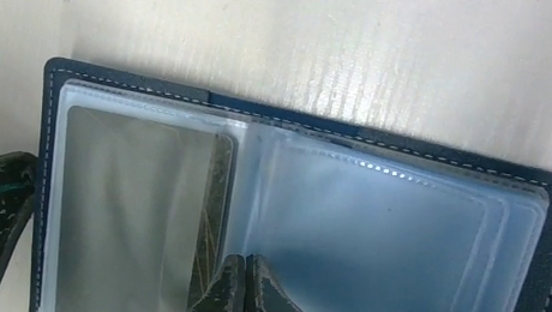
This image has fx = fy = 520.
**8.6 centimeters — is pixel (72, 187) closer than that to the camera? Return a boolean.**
False

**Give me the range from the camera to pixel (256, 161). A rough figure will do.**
14 centimeters.

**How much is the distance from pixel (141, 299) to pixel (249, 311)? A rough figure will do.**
7 centimeters.

